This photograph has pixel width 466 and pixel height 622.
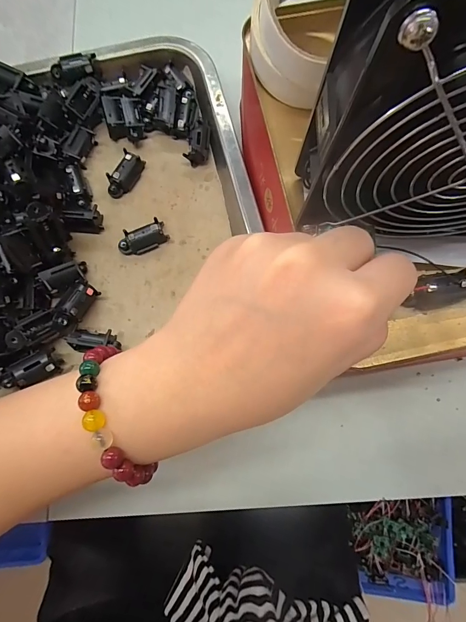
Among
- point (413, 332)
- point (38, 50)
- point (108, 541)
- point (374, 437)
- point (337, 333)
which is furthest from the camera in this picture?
point (108, 541)

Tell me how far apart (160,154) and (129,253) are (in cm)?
8.7

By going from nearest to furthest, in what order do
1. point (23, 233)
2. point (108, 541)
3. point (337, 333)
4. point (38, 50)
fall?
point (337, 333) → point (23, 233) → point (38, 50) → point (108, 541)

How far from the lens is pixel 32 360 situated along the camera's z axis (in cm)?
21.4

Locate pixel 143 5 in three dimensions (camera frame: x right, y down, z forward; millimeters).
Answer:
(-80, -272, 299)

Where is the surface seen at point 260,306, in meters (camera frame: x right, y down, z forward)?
(0.009, -0.001, 0.114)

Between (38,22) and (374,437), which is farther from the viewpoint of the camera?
(38,22)

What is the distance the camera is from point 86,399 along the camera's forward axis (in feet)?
0.43

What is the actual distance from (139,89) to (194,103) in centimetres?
4.4

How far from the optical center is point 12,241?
206 mm

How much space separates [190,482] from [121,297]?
137 mm

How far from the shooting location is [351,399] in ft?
0.77

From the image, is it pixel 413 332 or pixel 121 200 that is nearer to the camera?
pixel 413 332

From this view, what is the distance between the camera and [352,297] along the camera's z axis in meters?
0.10

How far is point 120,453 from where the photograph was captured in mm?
131

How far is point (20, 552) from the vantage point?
66.9 centimetres

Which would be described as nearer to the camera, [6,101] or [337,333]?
[337,333]

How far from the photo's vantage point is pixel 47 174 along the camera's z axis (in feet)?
0.82

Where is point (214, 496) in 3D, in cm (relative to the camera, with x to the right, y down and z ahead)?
(-1.2, 12.1, 22.0)

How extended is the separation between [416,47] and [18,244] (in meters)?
0.22

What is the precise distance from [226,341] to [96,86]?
0.824 feet

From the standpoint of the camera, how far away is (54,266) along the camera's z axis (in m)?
0.22

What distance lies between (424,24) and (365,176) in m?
0.07
